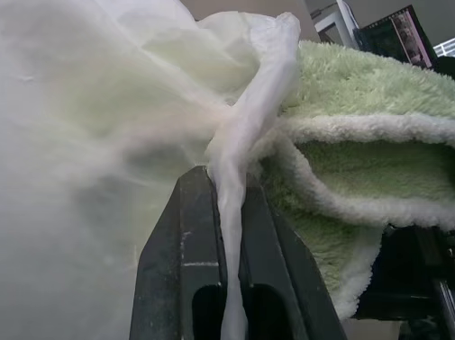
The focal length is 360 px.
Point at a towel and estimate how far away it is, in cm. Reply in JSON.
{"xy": [365, 148], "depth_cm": 9.3}
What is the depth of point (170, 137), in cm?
10.0
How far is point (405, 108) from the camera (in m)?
0.087
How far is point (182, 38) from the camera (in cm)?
11.8
